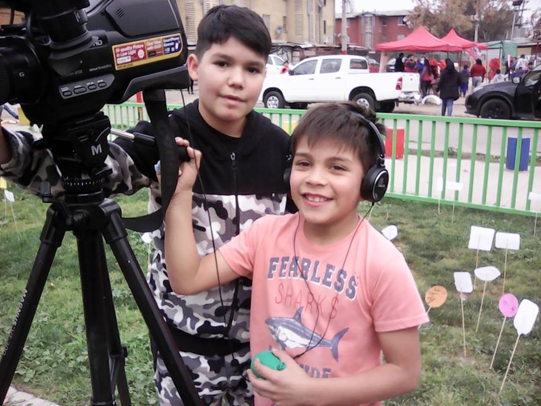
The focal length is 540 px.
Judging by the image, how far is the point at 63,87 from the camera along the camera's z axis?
99 centimetres

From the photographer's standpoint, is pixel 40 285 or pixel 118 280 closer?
pixel 40 285

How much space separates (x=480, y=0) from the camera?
46.1 metres

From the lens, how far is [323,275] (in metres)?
1.23

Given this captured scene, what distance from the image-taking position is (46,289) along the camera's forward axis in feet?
12.4

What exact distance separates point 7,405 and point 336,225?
2.09 metres

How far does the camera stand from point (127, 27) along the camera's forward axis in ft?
3.47

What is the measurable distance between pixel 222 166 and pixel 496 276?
1.84m

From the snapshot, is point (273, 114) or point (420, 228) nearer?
point (420, 228)

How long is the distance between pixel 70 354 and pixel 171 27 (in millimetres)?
2358

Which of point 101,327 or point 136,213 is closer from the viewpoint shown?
point 101,327

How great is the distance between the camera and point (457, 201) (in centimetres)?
559

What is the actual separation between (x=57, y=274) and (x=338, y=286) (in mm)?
3284

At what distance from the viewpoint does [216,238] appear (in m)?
1.43

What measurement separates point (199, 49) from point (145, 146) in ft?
0.97

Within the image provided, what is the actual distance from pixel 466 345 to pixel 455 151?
6.06 m

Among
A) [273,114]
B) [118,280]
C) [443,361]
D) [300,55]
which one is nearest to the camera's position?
[443,361]

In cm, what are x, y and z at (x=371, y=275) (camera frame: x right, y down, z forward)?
(22, 16, 117)

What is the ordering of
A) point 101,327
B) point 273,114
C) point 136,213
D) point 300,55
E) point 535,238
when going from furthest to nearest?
point 300,55, point 273,114, point 136,213, point 535,238, point 101,327

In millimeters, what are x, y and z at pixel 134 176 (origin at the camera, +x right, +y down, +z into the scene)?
(-354, -68, 1400)

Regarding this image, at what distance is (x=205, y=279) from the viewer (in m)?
1.33

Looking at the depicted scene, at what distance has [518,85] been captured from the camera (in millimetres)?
11117

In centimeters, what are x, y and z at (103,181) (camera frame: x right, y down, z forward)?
(-40, -5, 129)
